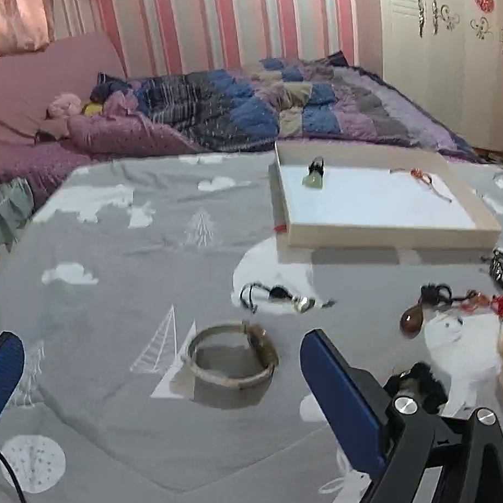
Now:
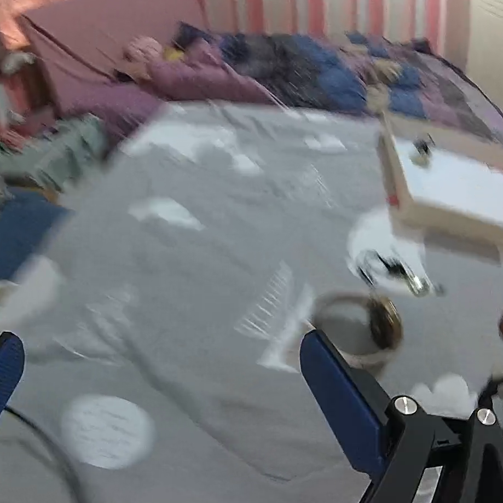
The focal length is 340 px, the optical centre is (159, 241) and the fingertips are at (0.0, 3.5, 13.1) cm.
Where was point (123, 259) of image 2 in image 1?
[33, 320]
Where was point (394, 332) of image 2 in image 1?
[269, 355]
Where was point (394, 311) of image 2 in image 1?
[264, 337]
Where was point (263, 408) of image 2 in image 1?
[157, 432]
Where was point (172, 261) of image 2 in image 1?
[74, 317]
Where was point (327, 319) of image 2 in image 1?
[210, 350]
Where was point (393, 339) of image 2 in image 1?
[269, 360]
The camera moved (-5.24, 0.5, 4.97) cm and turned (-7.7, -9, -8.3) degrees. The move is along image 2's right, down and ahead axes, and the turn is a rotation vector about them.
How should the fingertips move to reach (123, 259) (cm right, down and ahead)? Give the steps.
Match in image 1: (33, 320)
Lens distortion: too large to triangulate
Depth by eye ≈ 31.8 cm
Right of the camera = (x - centre x) · depth / focal length = (123 - 159) · 31.8 / 340 = -3.4 cm
Down from the camera = (y - centre y) · depth / focal length = (259 - 241) · 31.8 / 340 = 1.7 cm
Offset = (right, down, depth) - fingertips = (-3.4, 1.7, 31.8) - (0.0, 3.5, 13.1) = (-3.4, -1.8, 18.7) cm
Is that point where the fingertips would close? no
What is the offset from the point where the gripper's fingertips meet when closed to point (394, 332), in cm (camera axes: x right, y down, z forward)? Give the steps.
Match in image 1: (269, 355)
Lens distortion: too large to triangulate
Depth by eye ≈ 18.6 cm
Right of the camera ≈ 16.2 cm
Down from the camera ≈ 6.3 cm
Offset = (right, down, depth) - fingertips = (16.2, 6.3, 18.6) - (0.0, 3.5, 13.1) = (16.2, 2.8, 5.5) cm
Is that point where the fingertips would close? no
